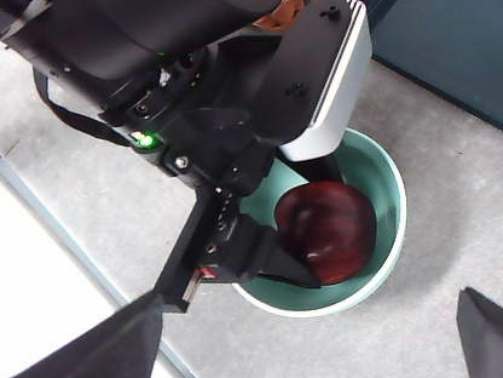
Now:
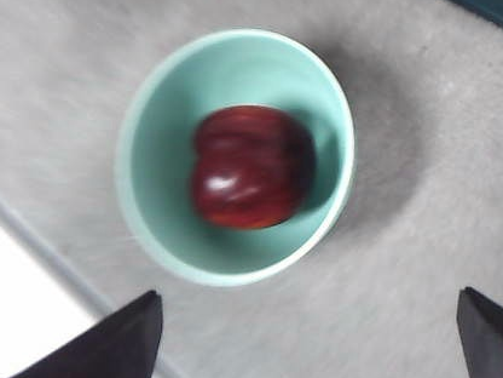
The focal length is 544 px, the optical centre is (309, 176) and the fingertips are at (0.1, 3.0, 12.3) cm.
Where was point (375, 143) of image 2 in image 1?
[419, 225]
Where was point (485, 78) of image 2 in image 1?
out of view
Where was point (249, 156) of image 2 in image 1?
[325, 223]
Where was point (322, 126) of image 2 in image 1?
[382, 204]
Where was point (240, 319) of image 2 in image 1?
[294, 368]
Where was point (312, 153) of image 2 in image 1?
[371, 225]
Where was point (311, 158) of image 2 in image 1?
[370, 229]
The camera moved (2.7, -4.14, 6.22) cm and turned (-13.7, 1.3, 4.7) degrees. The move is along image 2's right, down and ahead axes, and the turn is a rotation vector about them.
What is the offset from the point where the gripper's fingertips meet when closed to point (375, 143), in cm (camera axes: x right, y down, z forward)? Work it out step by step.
In image 1: (419, 225)
Lens distortion: small
With the camera's turn undone = (419, 225) rotated by (13.7, -1.3, -4.7) degrees = (405, 86)
Disparity in y = 86 - 143 = -57 px
Pixels from centre = 86 - 176 = -90 px
Depth = (focal length * move down - pixels from centre * move ahead) / disparity = (544 * (-4.14) - (-90) * 6.22) / (-57) = (-2252.16 - (-559.8)) / (-57) = -1692.36 / (-57) = 29.7 cm
Right of the camera = (x - centre x) * depth / focal length = (375 - 309) * 29.7 / 544 = 3.6 cm
Down from the camera = (y - centre y) * depth / focal length = (143 - 176) * 29.7 / 544 = -1.8 cm
Offset = (right, down, depth) - fingertips = (3.6, -1.8, 29.7) - (0.1, 3.0, 12.3) = (3.5, -4.8, 17.4) cm
Between the fingers? no
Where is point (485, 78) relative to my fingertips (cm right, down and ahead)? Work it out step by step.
In image 1: out of view, so can't triangulate
Estimated depth ≈ 27.9 cm
Right of the camera = (x - centre x) * depth / focal length = (485 - 309) * 27.9 / 544 = 9.0 cm
Down from the camera = (y - centre y) * depth / focal length = (78 - 176) * 27.9 / 544 = -5.0 cm
Offset = (right, down, depth) - fingertips = (9.0, -5.0, 27.9) - (0.1, 3.0, 12.3) = (8.9, -8.0, 15.6) cm
Between the fingers? no
